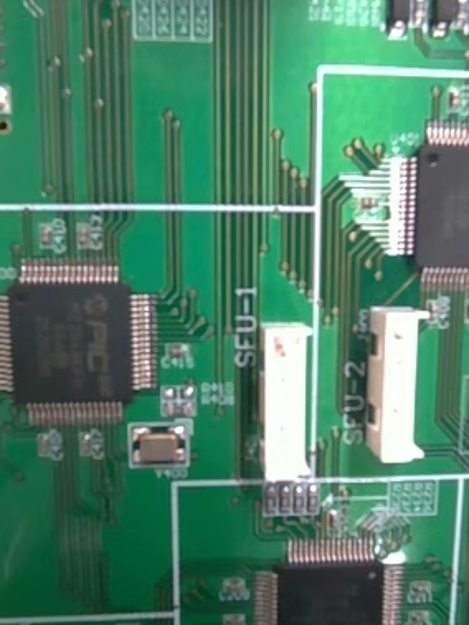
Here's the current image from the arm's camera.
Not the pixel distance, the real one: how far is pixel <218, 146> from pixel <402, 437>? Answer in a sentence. A string stretched from pixel <218, 146> to pixel <402, 437> would measure 2.9 cm.
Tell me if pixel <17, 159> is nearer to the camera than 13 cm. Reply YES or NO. YES
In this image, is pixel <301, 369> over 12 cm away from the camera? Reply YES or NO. NO
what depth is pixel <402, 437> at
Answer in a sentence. From the viewpoint of this photo, pixel <402, 437> is 5.4 cm away.
